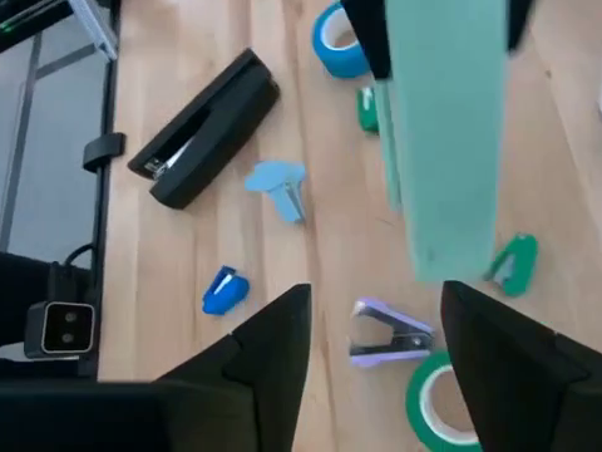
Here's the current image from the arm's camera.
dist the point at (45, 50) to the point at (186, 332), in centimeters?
254
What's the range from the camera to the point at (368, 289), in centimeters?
29
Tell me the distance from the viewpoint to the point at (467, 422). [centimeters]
24
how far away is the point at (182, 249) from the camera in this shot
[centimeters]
38
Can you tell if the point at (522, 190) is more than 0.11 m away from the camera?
yes
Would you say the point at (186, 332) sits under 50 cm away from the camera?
yes
